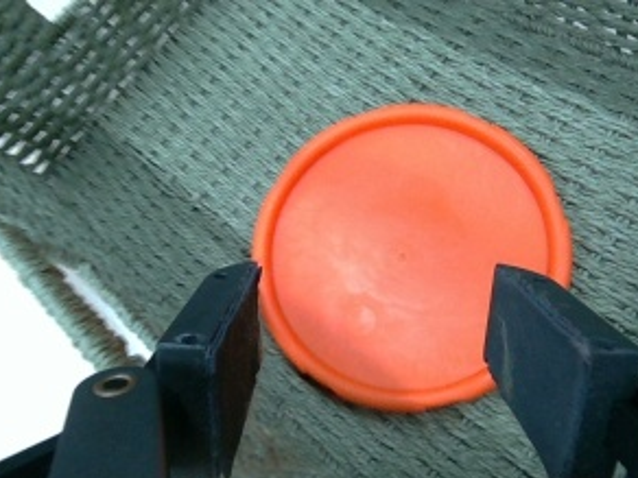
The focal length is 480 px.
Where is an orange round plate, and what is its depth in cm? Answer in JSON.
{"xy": [411, 254], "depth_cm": 23.5}
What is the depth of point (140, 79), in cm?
34.2
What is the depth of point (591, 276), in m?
0.219
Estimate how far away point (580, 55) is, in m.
0.252
